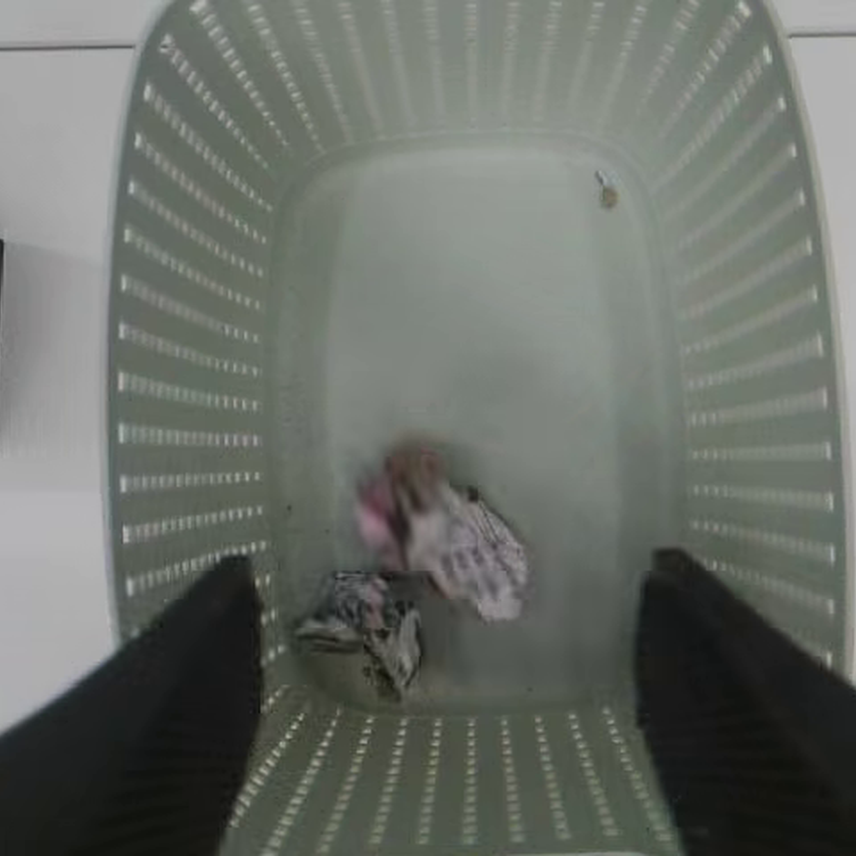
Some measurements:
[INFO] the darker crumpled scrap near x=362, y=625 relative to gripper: 1 inch left, then 4 inches down, then 4 inches forward
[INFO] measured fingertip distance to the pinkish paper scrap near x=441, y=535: 6 inches
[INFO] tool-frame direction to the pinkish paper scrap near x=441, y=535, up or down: down
